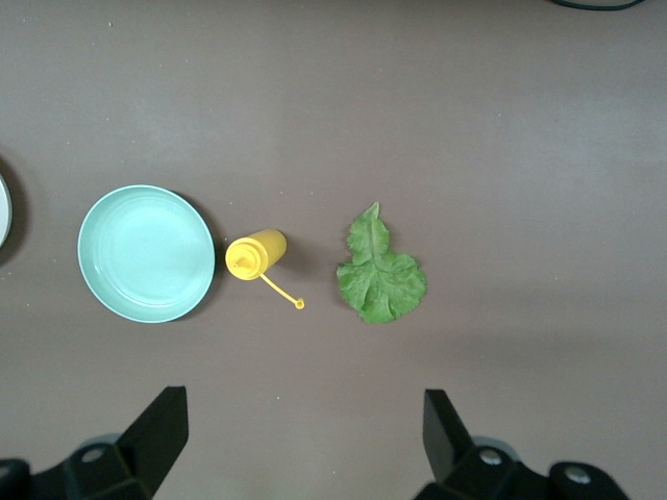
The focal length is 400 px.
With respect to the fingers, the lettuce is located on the right.
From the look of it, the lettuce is 57.1 cm from the camera.
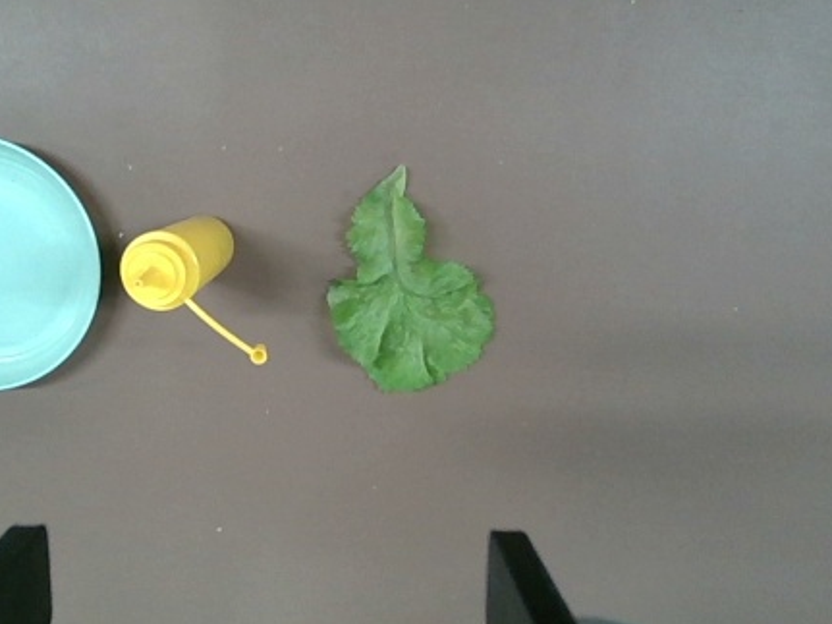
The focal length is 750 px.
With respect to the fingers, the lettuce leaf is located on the right.
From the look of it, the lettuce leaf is 57.0 cm from the camera.
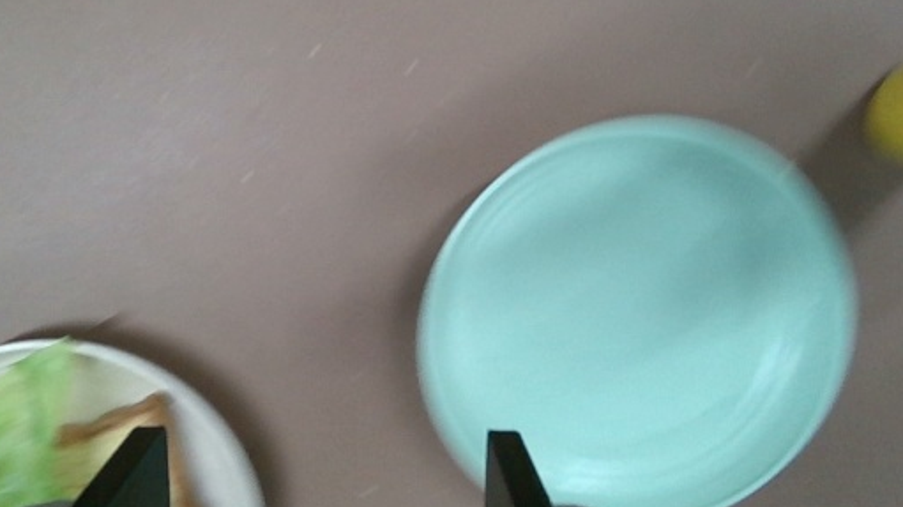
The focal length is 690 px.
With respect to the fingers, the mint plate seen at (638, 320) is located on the right.
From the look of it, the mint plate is 33.6 cm from the camera.
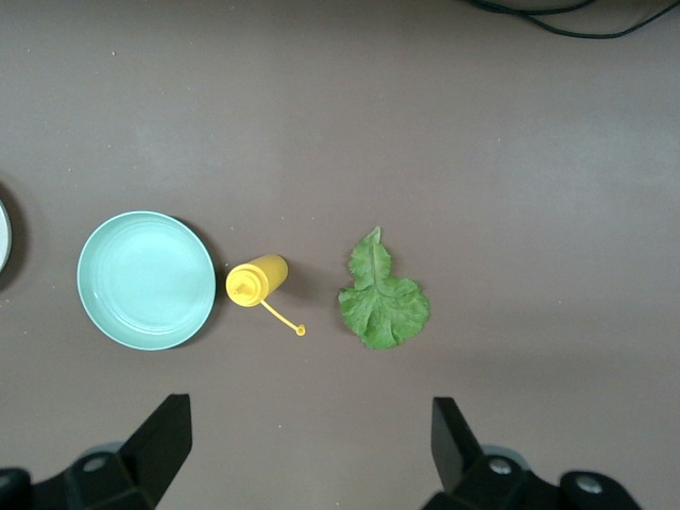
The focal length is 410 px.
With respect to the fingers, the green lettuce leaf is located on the right.
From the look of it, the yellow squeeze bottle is 44.2 cm from the camera.
